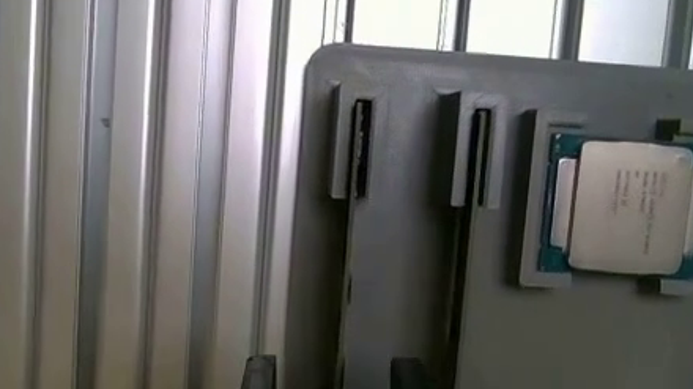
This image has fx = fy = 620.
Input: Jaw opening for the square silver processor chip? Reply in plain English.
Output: Something like 3.8 centimetres.
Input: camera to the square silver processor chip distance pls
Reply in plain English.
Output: Looks like 19.6 centimetres.
